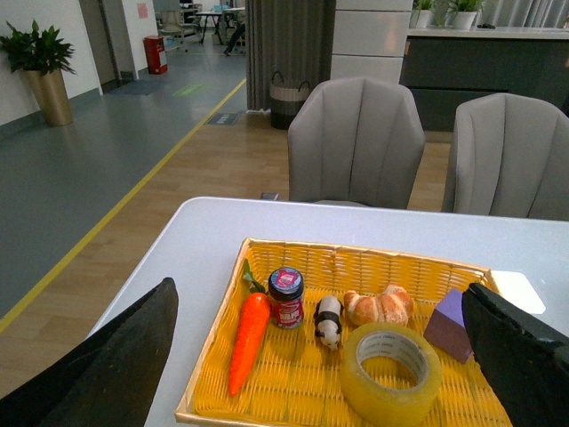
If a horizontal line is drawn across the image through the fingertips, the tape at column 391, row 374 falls below it.
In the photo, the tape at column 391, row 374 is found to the right of the gripper.
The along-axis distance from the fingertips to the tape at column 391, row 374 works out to 20.9 cm.
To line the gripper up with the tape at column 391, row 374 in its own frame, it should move 12.8 cm right and 32.4 cm down.
